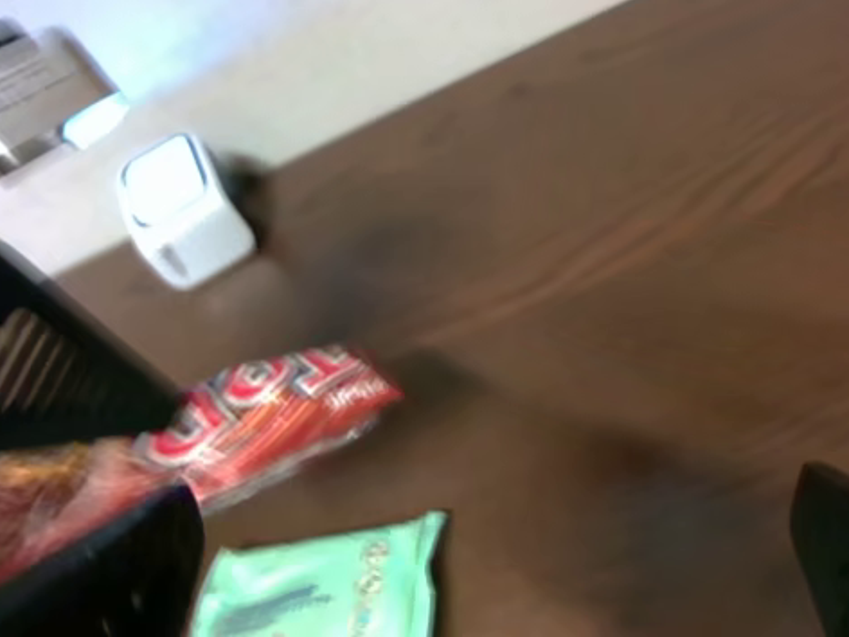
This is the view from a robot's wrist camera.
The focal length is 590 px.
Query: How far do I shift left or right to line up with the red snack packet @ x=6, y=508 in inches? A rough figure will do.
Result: From here, 6 in left.
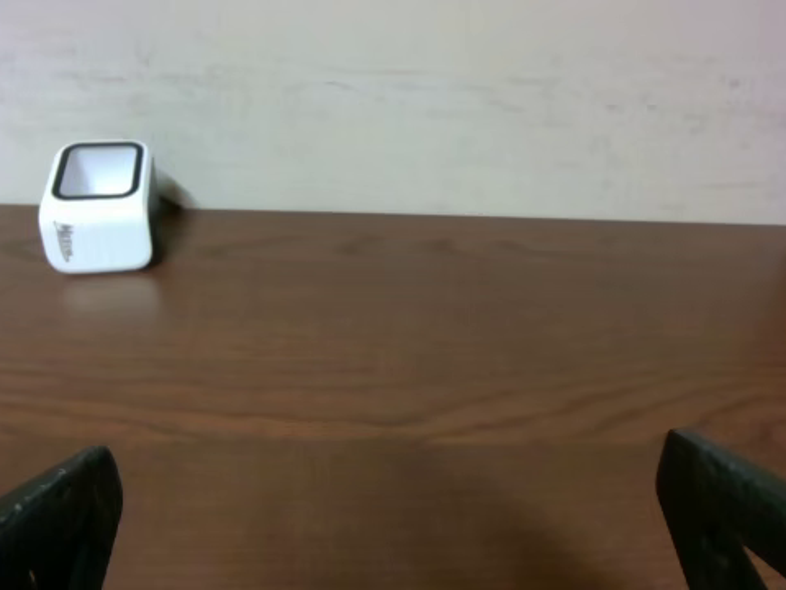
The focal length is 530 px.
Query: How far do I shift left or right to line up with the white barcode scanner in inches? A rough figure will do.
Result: From here, 10 in left.
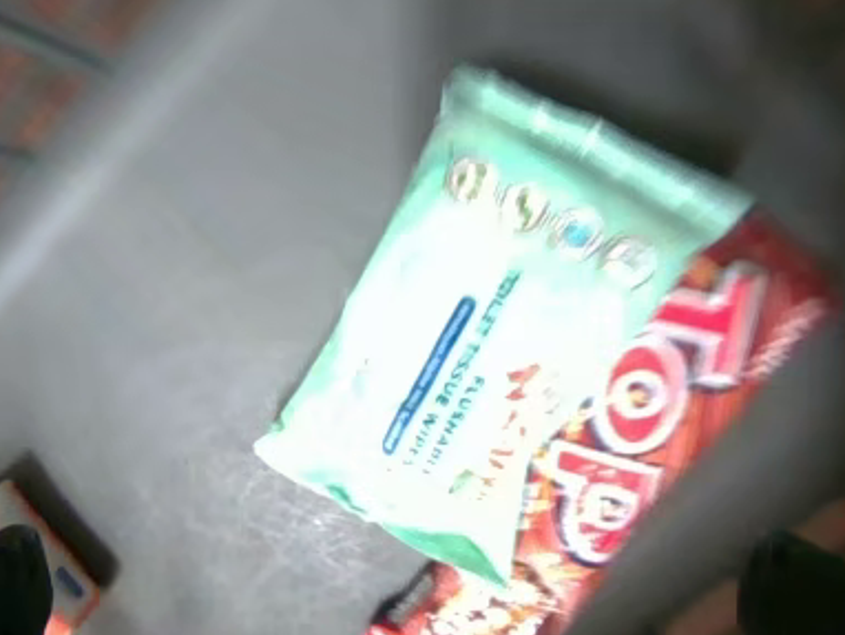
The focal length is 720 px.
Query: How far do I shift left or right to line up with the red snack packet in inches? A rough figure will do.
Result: From here, 1 in right.
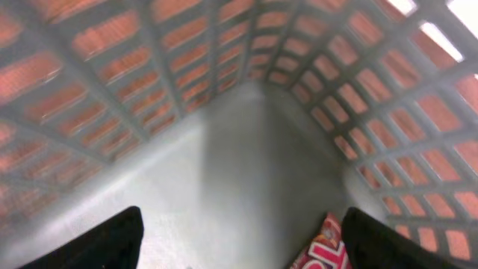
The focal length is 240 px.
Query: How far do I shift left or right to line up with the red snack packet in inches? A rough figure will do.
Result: From here, 3 in right.
